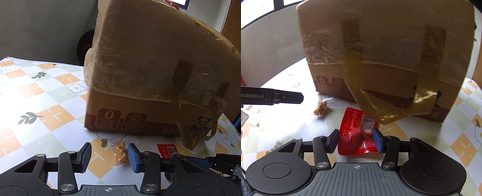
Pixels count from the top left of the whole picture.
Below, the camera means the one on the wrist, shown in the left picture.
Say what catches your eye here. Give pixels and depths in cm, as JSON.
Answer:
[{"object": "tall cardboard box", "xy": [149, 69], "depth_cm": 16.9}, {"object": "checked floral cloth", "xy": [17, 107], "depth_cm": 21.7}]

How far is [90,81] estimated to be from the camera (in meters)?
0.173

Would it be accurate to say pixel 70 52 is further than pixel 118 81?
Yes

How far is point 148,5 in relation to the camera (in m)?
0.122

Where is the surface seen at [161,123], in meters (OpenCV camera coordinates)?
(0.071, 0.043, 0.238)

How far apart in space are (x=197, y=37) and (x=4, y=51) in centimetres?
109.2

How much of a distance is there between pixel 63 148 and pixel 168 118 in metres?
0.179

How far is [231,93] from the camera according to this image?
0.727 feet

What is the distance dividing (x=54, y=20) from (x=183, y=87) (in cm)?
122.1

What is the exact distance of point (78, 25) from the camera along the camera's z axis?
1.275 m

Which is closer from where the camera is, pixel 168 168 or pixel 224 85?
pixel 168 168

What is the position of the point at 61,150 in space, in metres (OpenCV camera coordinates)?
(-0.085, 0.075, 0.182)

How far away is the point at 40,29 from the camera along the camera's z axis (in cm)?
90.4

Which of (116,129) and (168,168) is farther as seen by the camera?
(116,129)

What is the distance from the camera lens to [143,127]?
23.9 cm

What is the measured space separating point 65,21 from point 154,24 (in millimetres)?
1279

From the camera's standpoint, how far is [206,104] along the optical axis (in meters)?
0.220

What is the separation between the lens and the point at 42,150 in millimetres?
171
